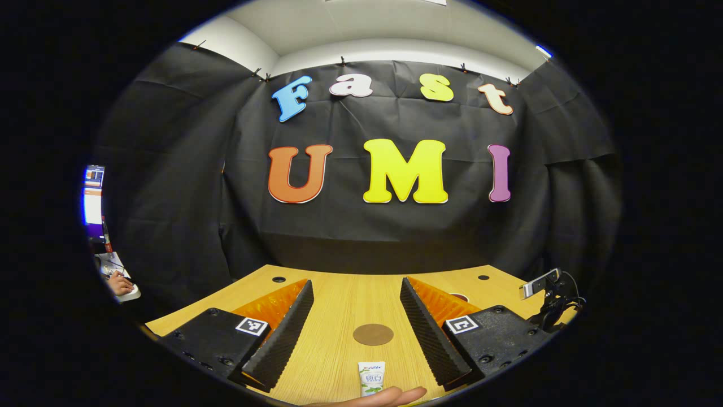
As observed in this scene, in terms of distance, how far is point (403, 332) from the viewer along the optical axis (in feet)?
1.024

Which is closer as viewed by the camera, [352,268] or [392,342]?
[392,342]

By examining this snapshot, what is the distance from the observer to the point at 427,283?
570mm

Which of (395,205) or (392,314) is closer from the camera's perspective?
(392,314)

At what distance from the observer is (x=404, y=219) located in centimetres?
67.4

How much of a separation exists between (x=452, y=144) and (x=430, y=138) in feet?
0.349

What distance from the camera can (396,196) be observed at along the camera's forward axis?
2.234 ft

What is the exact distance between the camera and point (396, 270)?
679 millimetres

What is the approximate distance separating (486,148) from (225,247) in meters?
1.277

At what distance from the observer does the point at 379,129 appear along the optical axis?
69.2 cm

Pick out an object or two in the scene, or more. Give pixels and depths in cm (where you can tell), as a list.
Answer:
- toothpaste (371, 377)
- coaster (372, 334): 31.0 cm

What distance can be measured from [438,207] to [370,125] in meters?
0.477

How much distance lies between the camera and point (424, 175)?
26.46 inches

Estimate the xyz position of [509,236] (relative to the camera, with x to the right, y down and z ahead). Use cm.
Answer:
(73.6, 16.0, 64.7)

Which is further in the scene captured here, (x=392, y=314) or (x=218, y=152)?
(x=218, y=152)

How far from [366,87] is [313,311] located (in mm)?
1042

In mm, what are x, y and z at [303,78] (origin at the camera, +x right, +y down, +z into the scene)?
(-310, -810, 719)

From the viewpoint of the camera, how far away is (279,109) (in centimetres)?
73.0
